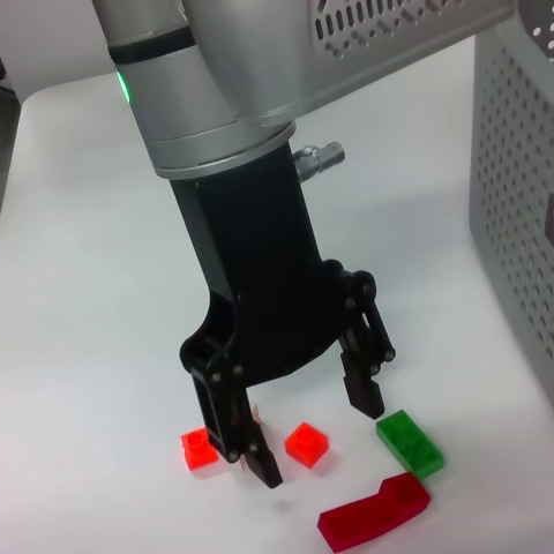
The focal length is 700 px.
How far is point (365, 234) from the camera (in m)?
0.452
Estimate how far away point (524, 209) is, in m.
0.316
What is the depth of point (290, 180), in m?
0.244
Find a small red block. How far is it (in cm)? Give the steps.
Position in the image: (308, 441)
Endpoints: (292, 431), (321, 457)
Apparent size = sqrt((321 - 292)^2 + (457 - 431)^2) = 39 px
Physical size ≈ 1.9 cm
Depth = focal length * physical size / apparent size = 700 * 1.9 / 39 = 34.1 cm
